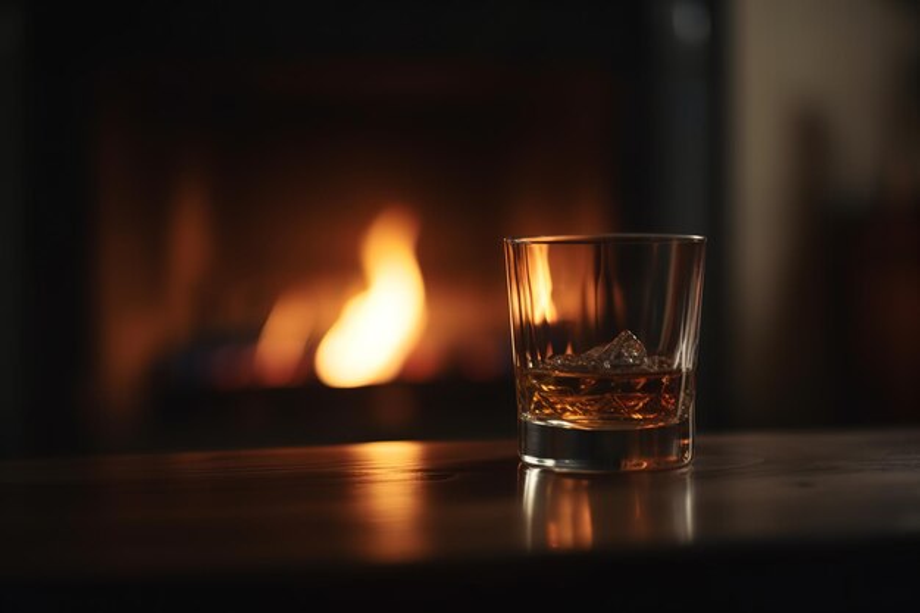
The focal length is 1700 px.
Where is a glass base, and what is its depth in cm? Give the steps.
Location: (606, 447)
Opposite edges: (519, 447), (692, 449)
Span in pixels = √((692 - 519)² + (449 - 447)²) = 173 px
Physical span ≈ 7.2 cm
Depth = focal length · physical span / span in pixels = 1700 · 7.2 / 173 = 70.8 cm
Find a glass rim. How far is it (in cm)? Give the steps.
Location: (607, 238)
Opposite edges: (503, 238), (704, 237)
Span in pixels = √((704 - 503)² + (238 - 237)²) = 201 px
Physical span ≈ 8.6 cm
Depth = focal length · physical span / span in pixels = 1700 · 8.6 / 201 = 72.7 cm
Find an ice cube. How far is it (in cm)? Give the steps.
Location: (604, 356)
Opposite edges: (550, 365), (644, 349)
Span in pixels = √((644 - 550)² + (365 - 349)²) = 95 px
Physical span ≈ 4.1 cm
Depth = focal length · physical span / span in pixels = 1700 · 4.1 / 95 = 73.4 cm
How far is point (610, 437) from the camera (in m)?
0.700
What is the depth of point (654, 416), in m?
0.717
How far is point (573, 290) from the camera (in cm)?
72.9
